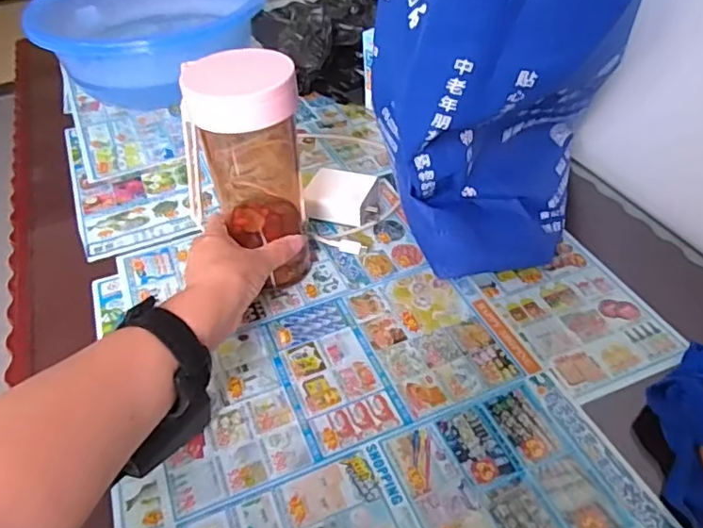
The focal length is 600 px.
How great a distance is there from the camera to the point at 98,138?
76.4cm

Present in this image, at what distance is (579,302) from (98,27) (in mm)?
848

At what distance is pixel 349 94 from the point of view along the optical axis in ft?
2.521

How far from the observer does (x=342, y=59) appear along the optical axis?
2.540 feet

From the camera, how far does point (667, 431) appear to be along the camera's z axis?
395 mm

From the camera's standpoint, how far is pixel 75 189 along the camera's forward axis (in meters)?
0.678

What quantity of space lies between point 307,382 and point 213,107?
21.5cm

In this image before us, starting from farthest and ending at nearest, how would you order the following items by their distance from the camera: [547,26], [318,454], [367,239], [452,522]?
[367,239], [318,454], [452,522], [547,26]

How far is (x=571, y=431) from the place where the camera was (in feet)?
1.366

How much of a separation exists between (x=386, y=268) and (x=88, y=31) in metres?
0.701

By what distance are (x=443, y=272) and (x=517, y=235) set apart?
78 mm

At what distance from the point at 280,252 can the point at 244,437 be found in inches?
5.70

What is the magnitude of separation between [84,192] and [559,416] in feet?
1.789

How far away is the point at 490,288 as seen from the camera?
1.720 feet

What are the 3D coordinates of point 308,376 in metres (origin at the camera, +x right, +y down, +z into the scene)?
(-0.033, 0.088, 0.466)

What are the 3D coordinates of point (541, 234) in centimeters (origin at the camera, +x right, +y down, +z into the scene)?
(17.3, -2.7, 54.2)

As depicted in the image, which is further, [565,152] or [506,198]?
[565,152]

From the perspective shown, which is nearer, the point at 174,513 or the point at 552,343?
the point at 174,513

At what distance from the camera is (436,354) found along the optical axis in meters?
0.474

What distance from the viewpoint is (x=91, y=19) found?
0.938m

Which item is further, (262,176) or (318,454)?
(262,176)

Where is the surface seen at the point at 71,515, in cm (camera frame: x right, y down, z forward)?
(-13.3, 11.9, 28.6)

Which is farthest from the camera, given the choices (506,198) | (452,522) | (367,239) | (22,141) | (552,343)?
(22,141)
